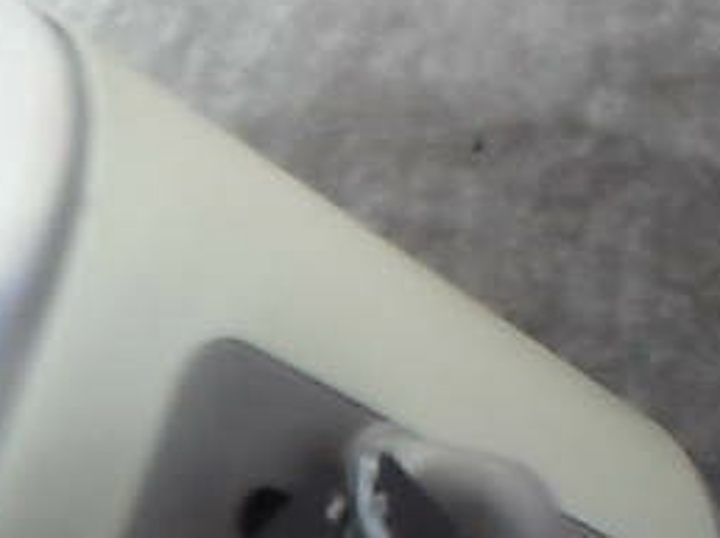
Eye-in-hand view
<question>Estimate depth: the point at (512, 146).</question>
<answer>The point at (512, 146) sits about 333 millimetres away.</answer>
<question>Need the farther of the point at (685, 257) and the point at (322, 149) from the camera.</question>
<answer>The point at (322, 149) is further.</answer>
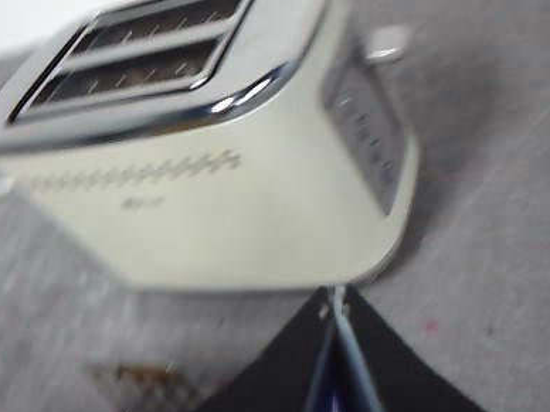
<question>Estimate depth: the point at (261, 261).</question>
<answer>The point at (261, 261) sits about 414 millimetres away.</answer>
<question>Need the farther of the point at (400, 201) and the point at (366, 395) from the camera.</question>
<answer>The point at (400, 201) is further.</answer>
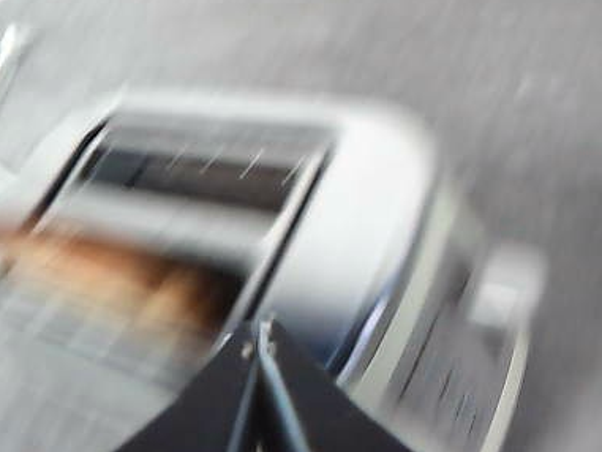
<question>Estimate depth: the point at (242, 285).</question>
<answer>The point at (242, 285) sits about 275 millimetres away.</answer>
<question>Need the farther of the point at (550, 57) and the point at (384, 179) from the camera.</question>
<answer>The point at (550, 57) is further.</answer>
